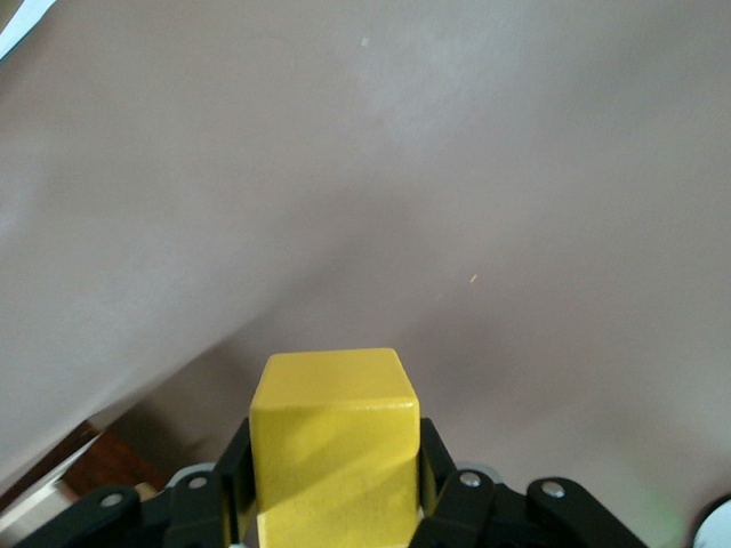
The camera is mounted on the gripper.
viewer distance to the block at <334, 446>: 12 cm
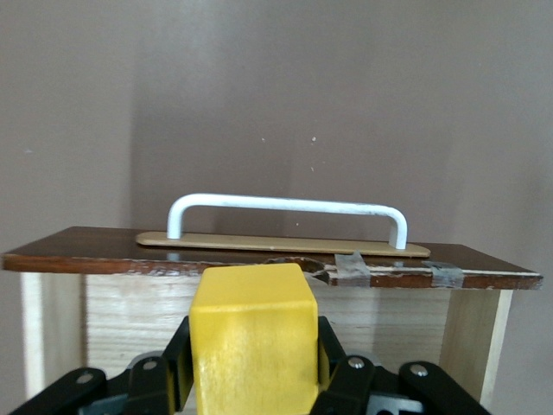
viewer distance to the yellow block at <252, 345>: 13 cm
